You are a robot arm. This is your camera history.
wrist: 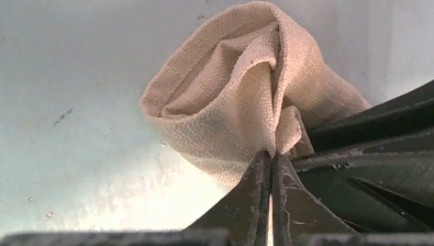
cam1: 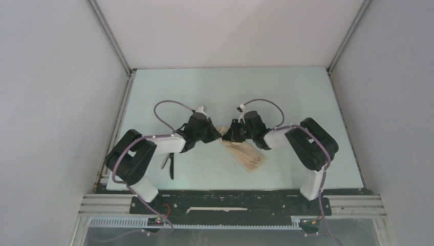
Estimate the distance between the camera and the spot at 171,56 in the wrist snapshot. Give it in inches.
6.0 inches

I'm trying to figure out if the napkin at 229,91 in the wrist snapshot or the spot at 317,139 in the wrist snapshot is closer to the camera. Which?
the napkin at 229,91 in the wrist snapshot

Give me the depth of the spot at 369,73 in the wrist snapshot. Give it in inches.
8.5 inches

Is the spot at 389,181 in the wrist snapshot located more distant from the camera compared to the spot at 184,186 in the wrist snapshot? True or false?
false

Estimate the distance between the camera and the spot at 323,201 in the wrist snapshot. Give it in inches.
5.9 inches

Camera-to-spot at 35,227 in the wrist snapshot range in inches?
5.6 inches

